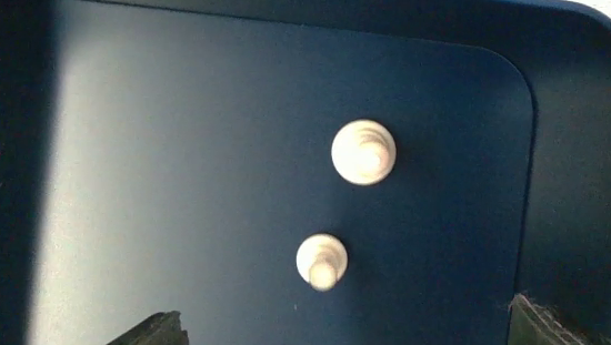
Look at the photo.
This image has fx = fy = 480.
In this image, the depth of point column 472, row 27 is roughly 123 millimeters.
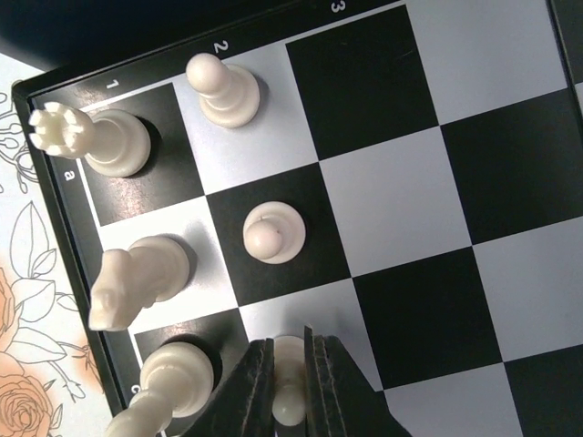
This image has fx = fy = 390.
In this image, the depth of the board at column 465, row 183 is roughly 99 millimeters.
